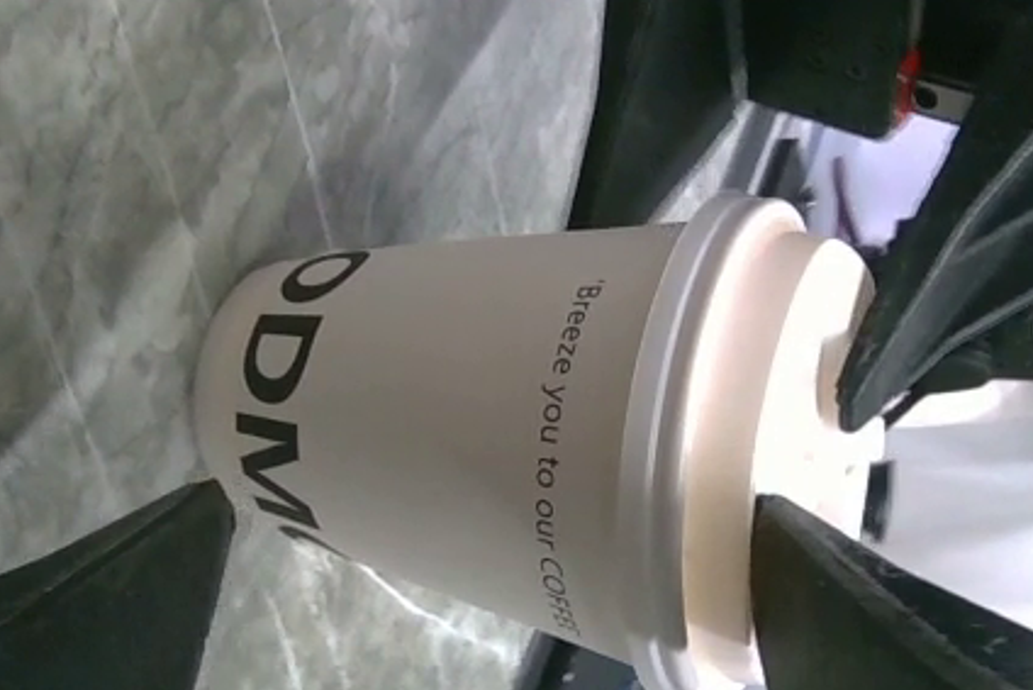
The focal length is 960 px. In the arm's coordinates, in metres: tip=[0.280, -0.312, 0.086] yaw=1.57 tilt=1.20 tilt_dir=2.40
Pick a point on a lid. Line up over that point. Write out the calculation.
Lid: pixel (717, 466)
Spot straight below the gripper: (480, 511)
Gap right in the image ≈ 0.008 m
Gap up in the image ≈ 0.010 m
Image right, in the arm's axes = (cos(yaw), sin(yaw)) = (cos(1.57), sin(1.57)) = (0.001, 1.000)
Image up, in the arm's axes = (-sin(yaw), cos(yaw)) = (-1.000, 0.001)
Move = gap right × image right + gap up × image up = 0.008 × (0.001, 1.000) + 0.010 × (-1.000, 0.001) = (-0.010, 0.008) m
Target = tip + move = (0.280, -0.312) + (-0.010, 0.008) = (0.270, -0.304) m
Distance to move = √((-0.010)² + 0.008²) = 0.013 m
Already lined up (within 0.02 m)? 0.013 < 0.02, so yes
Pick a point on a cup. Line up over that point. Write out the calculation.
Cup: pixel (473, 418)
Spot straight below the gripper: (480, 511)
Gap right in the image ≈ 0.005 m
Gap up in the image ≈ 0.014 m
Image right, in the arm's axes = (cos(yaw), sin(yaw)) = (cos(1.57), sin(1.57)) = (0.001, 1.000)
Image up, in the arm's axes = (-sin(yaw), cos(yaw)) = (-1.000, 0.001)
Move = gap right × image right + gap up × image up = 0.005 × (0.001, 1.000) + 0.014 × (-1.000, 0.001) = (-0.014, 0.005) m
Target = tip + move = (0.280, -0.312) + (-0.014, 0.005) = (0.266, -0.307) m
Distance to move = √((-0.014)² + 0.005²) = 0.015 m
Already lined up (within 0.02 m)? 0.015 < 0.02, so yes
